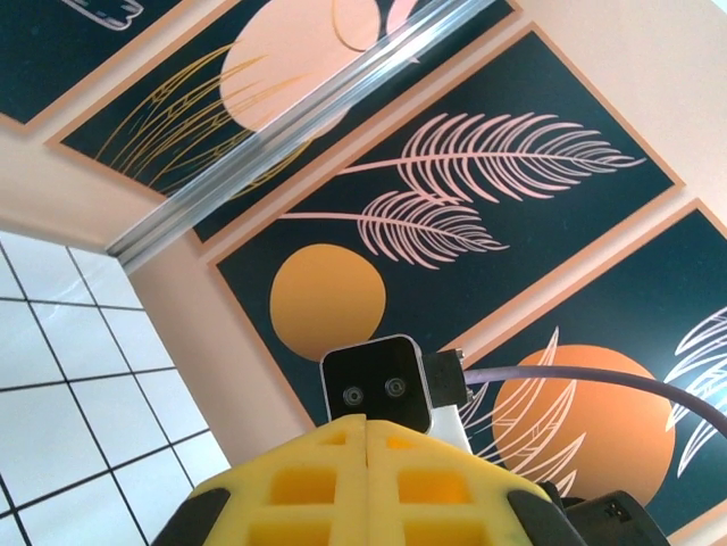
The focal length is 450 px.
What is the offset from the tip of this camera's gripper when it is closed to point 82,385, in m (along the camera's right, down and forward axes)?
(-0.294, 0.081, 0.373)

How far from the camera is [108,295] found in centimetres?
60.6

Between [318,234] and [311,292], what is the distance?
90 mm

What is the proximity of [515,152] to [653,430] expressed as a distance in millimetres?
418

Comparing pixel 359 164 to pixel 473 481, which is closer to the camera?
pixel 473 481

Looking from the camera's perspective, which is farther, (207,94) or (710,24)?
(710,24)

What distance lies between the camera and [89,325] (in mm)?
532

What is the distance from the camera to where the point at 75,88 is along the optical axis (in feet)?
1.498

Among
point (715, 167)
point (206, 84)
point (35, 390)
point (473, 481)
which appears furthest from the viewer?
point (715, 167)

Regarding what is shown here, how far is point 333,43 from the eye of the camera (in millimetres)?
626

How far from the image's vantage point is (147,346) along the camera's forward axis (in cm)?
61.2

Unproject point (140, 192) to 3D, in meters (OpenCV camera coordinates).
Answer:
(-0.323, -0.121, 0.652)

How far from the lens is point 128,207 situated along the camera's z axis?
666mm

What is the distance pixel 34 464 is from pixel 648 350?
0.691 metres

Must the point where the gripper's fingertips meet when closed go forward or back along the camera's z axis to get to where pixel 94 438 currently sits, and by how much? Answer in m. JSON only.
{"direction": "forward", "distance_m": 0.344}

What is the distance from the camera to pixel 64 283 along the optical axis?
540mm

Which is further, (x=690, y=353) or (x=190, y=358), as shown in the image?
(x=190, y=358)

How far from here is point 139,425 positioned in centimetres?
50.4

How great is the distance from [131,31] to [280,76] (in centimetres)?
21.5

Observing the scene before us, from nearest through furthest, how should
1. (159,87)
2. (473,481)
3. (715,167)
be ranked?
(473,481)
(159,87)
(715,167)

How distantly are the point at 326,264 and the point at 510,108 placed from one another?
35.9cm

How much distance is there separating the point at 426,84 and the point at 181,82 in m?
0.360

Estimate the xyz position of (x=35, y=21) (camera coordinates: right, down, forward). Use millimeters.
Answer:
(-281, -220, 385)

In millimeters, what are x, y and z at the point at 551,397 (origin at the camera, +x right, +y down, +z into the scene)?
(258, 165, 606)

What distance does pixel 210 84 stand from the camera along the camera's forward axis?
0.559 m

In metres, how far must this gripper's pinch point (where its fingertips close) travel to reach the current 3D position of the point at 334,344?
0.580

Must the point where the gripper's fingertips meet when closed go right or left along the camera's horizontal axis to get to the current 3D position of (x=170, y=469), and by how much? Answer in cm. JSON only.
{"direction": "left", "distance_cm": 21.7}
